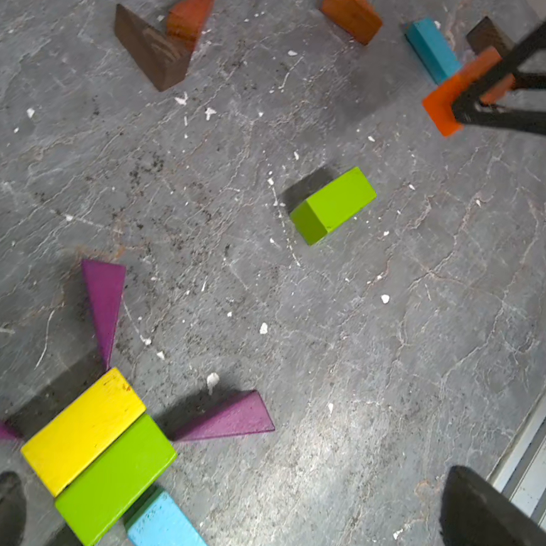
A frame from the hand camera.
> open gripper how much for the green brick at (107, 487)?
A gripper closing on the green brick at (107, 487) needs an opening of about 3 cm.
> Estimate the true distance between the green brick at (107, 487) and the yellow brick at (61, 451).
In the real scene, the green brick at (107, 487) and the yellow brick at (61, 451) are separated by 3 cm, point to point.
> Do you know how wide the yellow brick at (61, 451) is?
The yellow brick at (61, 451) measures 3 cm across.
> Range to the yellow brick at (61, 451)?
In camera coordinates, the yellow brick at (61, 451) has a depth of 22 cm.
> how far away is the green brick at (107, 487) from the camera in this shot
From the lens, the green brick at (107, 487) is about 22 cm away.
